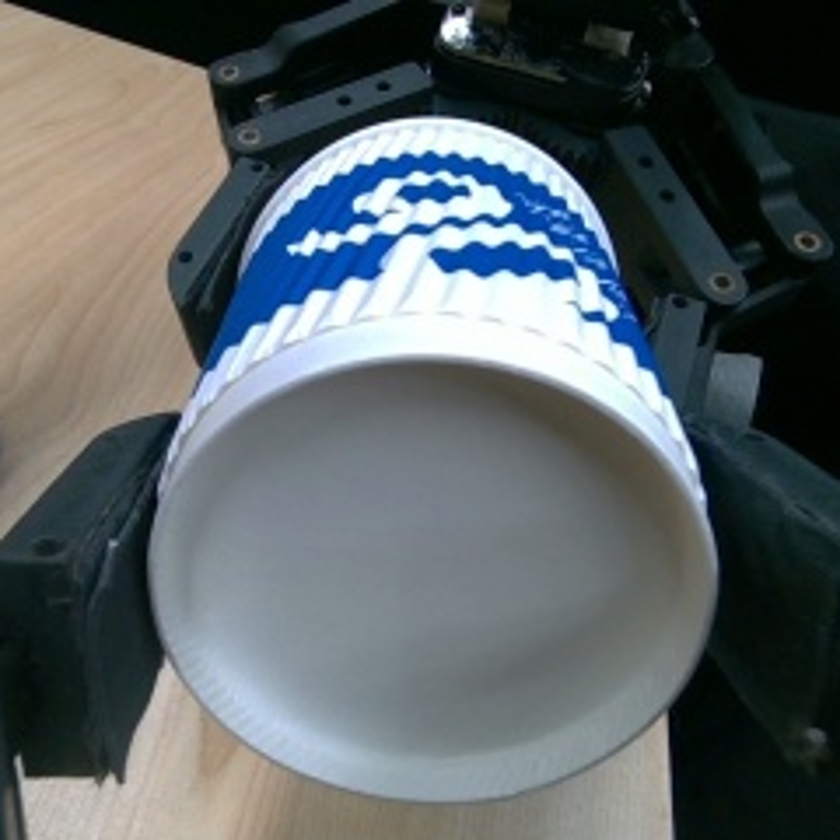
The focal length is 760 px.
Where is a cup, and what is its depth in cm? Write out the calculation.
Position in the image: (435, 558)
Endpoints: (152, 574), (658, 378)
Size in the image = √((658 − 152)² + (574 − 378)²) = 543 px
Actual size ≈ 5.2 cm
Distance = focal length × actual size ÷ size in the image = 760 × 5.2 ÷ 543 = 7.3 cm
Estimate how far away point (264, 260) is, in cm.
8.9
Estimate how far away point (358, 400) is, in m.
0.066
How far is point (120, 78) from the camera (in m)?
0.499
